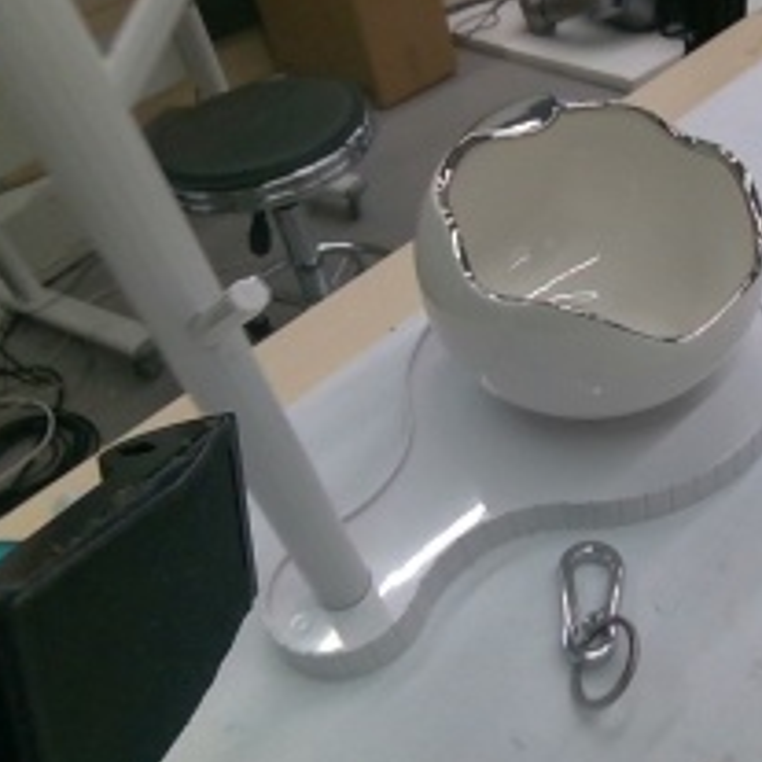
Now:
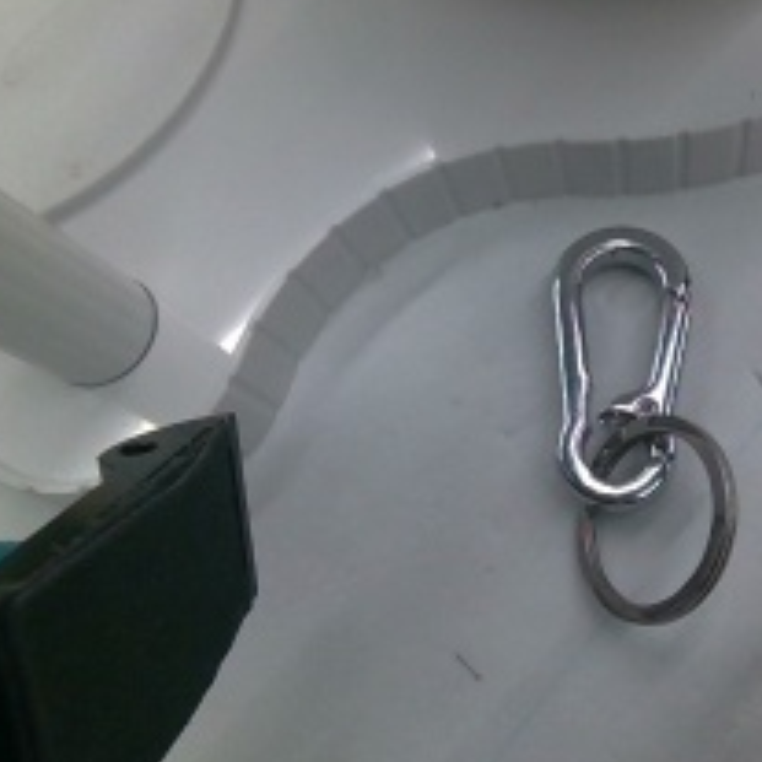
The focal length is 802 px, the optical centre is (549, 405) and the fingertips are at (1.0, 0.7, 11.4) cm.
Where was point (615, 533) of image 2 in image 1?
[588, 676]
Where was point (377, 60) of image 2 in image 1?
[477, 467]
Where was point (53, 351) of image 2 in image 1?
[321, 584]
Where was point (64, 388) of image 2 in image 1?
[322, 609]
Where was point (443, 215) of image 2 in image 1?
[506, 536]
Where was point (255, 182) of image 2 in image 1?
[418, 520]
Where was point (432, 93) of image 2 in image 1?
[501, 480]
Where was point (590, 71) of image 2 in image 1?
[576, 473]
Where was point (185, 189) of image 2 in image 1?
[383, 524]
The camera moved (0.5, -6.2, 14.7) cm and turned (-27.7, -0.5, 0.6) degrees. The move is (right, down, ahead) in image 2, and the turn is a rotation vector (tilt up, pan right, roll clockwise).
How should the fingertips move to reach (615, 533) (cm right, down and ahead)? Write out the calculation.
Match in image 1: (588, 676)
Lens distortion: small
Without the rotation = (588, 676) rotated by (27.7, 0.5, -0.6) degrees = (594, 277)
Disparity in y = 277 - 533 = -256 px
Pixels from centre = 277 - 405 = -128 px
Depth = (focal length * move down - pixels from centre * move ahead) / disparity = (802 * (-6.2) - (-128) * 14.7) / (-256) = (-4972.4 - (-1881.6)) / (-256) = -3090.8 / (-256) = 12.1 cm
Right of the camera = (x - centre x) * depth / focal length = (615 - 549) * 12.1 / 802 = 1.0 cm
Down from the camera = (y - centre y) * depth / focal length = (533 - 405) * 12.1 / 802 = 1.9 cm
From the fingertips = (right, down, depth) - fingertips = (1.0, 1.9, 12.1) - (1.0, 0.7, 11.4) = (0.0, 1.2, 0.7) cm
Between the fingers? maybe
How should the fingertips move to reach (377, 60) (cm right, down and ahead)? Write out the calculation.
Match in image 1: (477, 467)
Lens distortion: small
Without the rotation = (477, 467) rotated by (27.7, 0.5, -0.6) degrees = (477, 61)
Disparity in x = 477 - 377 = 100 px
Pixels from centre = 477 - 549 = -72 px
Depth = (focal length * move right - pixels from centre * move ahead) / disparity = (802 * 0.5 - (-72) * 14.7) / 100 = (401 - (-1058.4)) / 100 = 1459.4 / 100 = 14.6 cm
Right of the camera = (x - centre x) * depth / focal length = (377 - 549) * 14.6 / 802 = -3.1 cm
Down from the camera = (y - centre y) * depth / focal length = (60 - 405) * 14.6 / 802 = -6.3 cm
From the fingertips = (right, down, depth) - fingertips = (-3.1, -6.3, 14.6) - (1.0, 0.7, 11.4) = (-4.1, -7.0, 3.2) cm
Between the fingers? no
